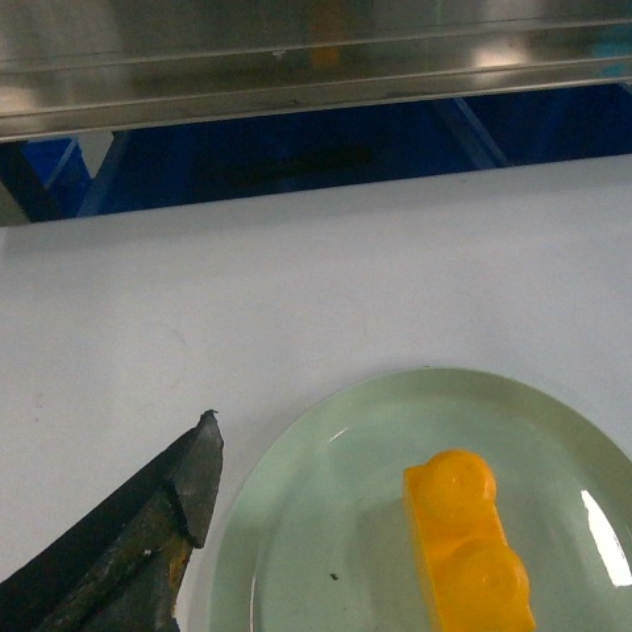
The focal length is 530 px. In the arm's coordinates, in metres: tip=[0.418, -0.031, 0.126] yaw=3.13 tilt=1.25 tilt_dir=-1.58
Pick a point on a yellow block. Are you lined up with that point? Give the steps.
Yellow block: at (469, 560)
Going straight down, the gripper lands at: (419, 582)
Gap right in the image ≈ 0.016 m
Gap up in the image ≈ 0.004 m
Image right, in the arm's axes = (cos(yaw), sin(yaw)) = (cos(3.13), sin(3.13)) = (-1.000, 0.012)
Image up, in the arm's axes = (-sin(yaw), cos(yaw)) = (-0.012, -1.000)
Move = gap right × image right + gap up × image up = 0.016 × (-1.000, 0.012) + 0.004 × (-0.012, -1.000) = (-0.016, -0.004) m
Target = tip + move = (0.418, -0.031) + (-0.016, -0.004) = (0.402, -0.035) m
Distance to move = √((-0.016)² + (-0.004)²) = 0.016 m
Lined up (within 0.02 m)? 0.016 < 0.02, so yes
